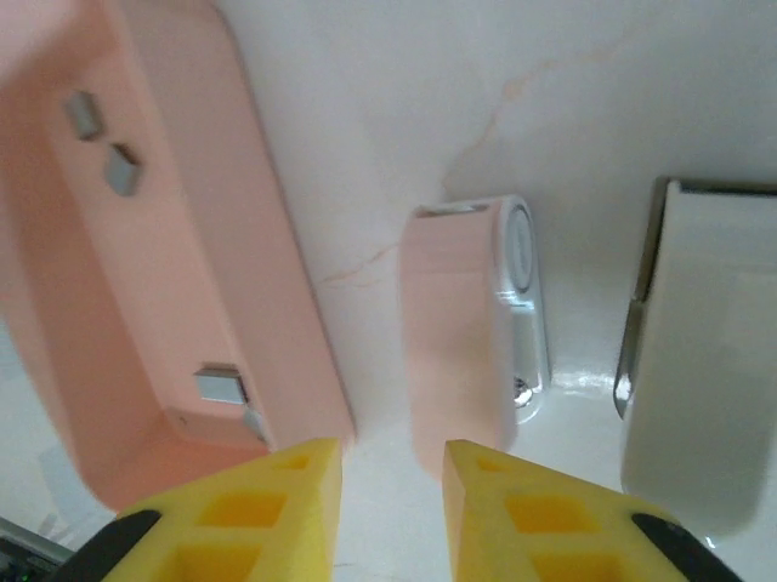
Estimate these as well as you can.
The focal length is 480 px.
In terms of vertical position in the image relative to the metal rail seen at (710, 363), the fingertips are further down.
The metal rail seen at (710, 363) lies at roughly 8.0 cm from the camera.
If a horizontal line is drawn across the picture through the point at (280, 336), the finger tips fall below it.
